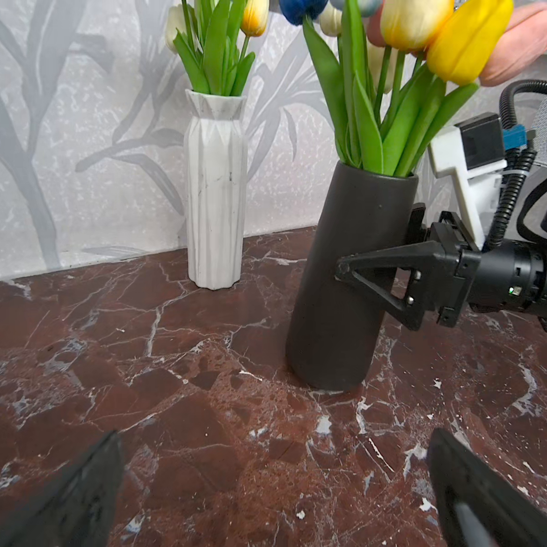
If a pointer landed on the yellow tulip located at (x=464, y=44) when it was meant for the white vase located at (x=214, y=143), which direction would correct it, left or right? left
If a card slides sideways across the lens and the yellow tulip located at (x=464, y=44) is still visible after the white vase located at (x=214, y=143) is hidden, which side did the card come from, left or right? left
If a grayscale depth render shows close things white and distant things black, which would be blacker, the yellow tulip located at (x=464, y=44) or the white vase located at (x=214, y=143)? the white vase
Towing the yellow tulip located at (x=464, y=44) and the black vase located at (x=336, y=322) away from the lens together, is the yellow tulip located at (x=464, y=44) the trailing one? yes
